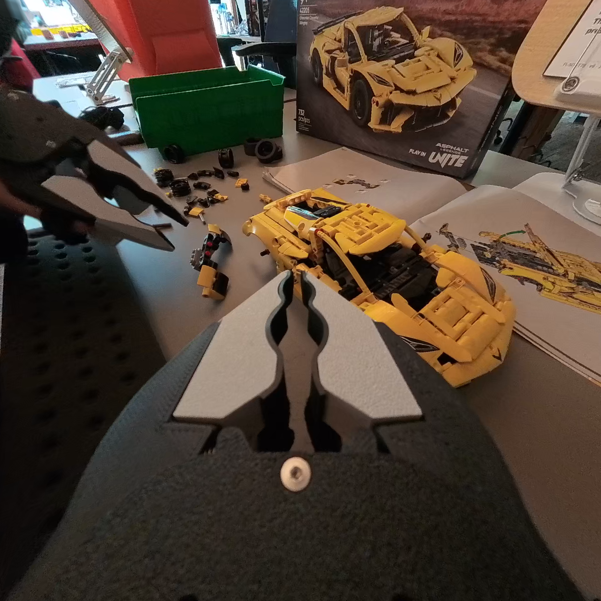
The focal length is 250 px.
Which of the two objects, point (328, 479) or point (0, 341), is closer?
point (328, 479)

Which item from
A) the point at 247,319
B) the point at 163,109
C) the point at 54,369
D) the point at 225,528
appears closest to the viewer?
the point at 225,528

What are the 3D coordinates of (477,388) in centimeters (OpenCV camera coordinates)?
(13.6, 6.7, 19.3)

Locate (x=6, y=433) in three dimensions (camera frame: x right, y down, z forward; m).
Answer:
(-0.183, 0.083, 0.157)

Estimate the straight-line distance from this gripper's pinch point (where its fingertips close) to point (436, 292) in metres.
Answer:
0.14

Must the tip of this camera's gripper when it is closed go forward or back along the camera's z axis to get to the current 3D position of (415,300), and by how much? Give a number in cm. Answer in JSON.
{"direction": "forward", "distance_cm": 5.8}

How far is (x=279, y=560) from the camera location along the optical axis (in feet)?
0.13

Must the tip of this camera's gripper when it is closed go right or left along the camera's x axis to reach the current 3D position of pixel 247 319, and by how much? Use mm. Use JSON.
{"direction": "left", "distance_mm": 20}

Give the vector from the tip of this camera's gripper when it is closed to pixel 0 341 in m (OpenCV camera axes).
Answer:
(-0.240, 0.048, 0.050)

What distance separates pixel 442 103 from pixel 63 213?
49.3 cm

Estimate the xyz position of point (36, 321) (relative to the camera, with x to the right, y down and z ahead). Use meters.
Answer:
(-0.226, 0.018, 0.216)

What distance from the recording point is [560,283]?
25.4cm

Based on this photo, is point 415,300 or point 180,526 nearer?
point 180,526

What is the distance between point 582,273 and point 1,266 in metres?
0.64

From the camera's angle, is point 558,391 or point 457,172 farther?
point 457,172

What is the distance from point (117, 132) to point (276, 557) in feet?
2.86

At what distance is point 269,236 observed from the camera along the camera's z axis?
255mm

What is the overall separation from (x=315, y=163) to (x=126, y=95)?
88.8cm

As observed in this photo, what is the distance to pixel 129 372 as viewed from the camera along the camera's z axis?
18.9 centimetres

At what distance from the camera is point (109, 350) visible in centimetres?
20.0

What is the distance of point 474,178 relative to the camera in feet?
1.35

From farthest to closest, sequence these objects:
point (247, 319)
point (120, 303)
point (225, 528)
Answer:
point (120, 303) → point (247, 319) → point (225, 528)

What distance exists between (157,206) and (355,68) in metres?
0.42

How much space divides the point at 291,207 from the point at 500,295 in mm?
206

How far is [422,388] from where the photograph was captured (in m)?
0.07

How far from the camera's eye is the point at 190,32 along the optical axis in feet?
2.67

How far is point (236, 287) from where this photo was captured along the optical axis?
0.27 m
